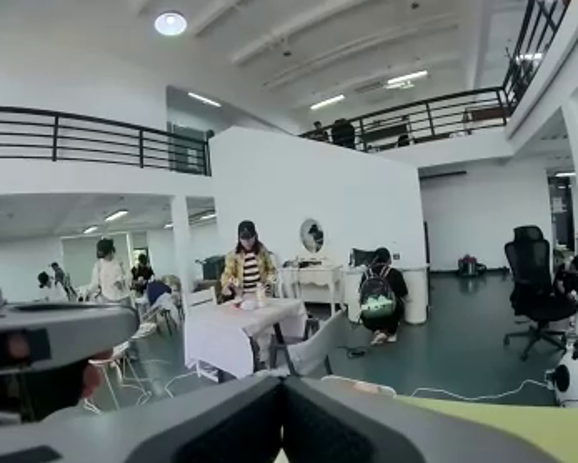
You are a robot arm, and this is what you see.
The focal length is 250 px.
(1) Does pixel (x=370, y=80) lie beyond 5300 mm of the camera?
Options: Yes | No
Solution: Yes
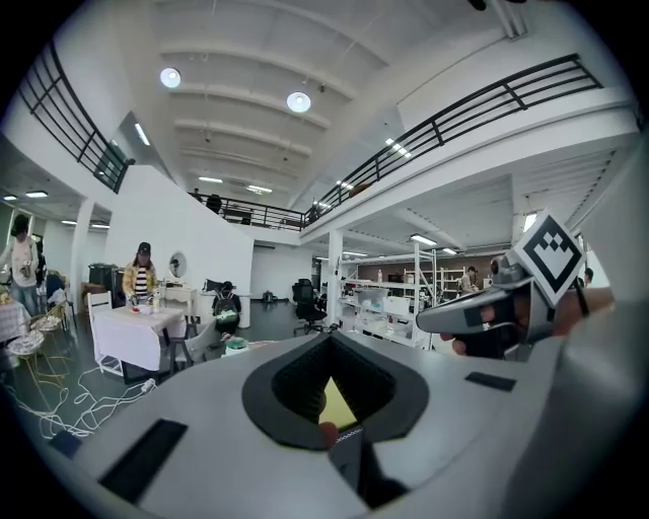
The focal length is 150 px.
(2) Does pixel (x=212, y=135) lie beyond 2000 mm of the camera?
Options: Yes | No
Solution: Yes
